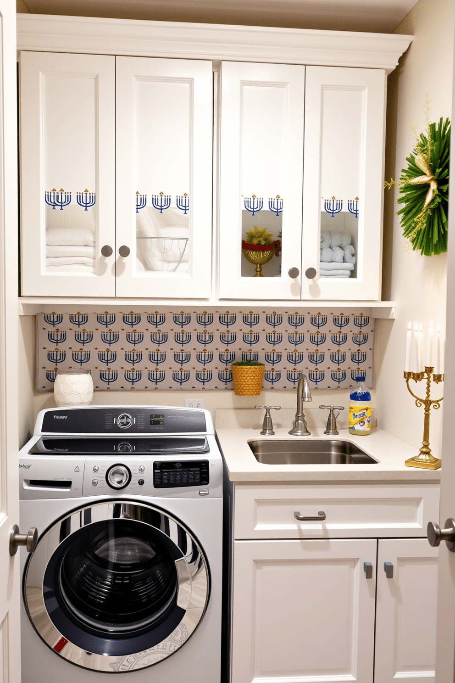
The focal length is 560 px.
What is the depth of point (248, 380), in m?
2.391
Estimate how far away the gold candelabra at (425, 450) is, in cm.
189.6
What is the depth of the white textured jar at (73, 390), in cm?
225.8
